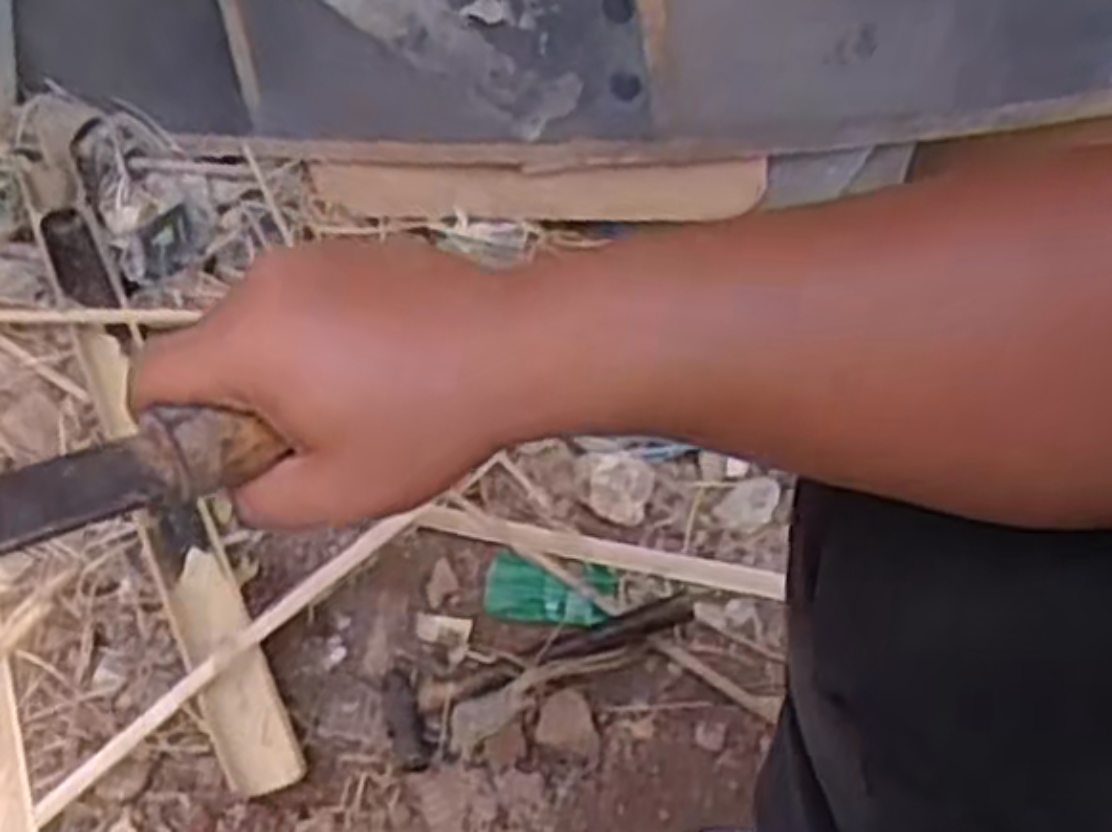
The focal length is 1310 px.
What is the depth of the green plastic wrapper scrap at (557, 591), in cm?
98.6
